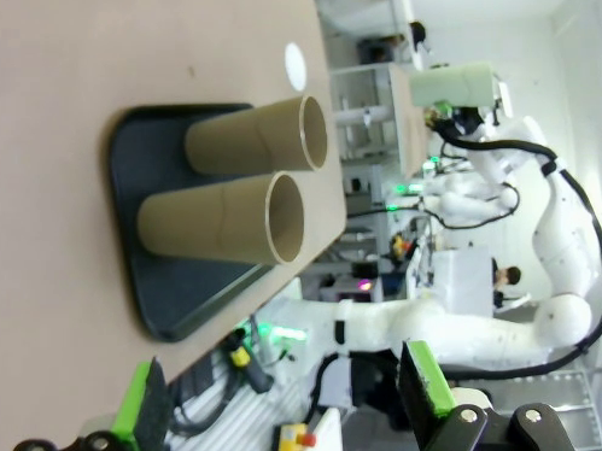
What would you say the width of the tan cup at (245, 220) is? Answer: 70 millimetres
Whats the length of the tan cup at (245, 220) Answer: 168 millimetres
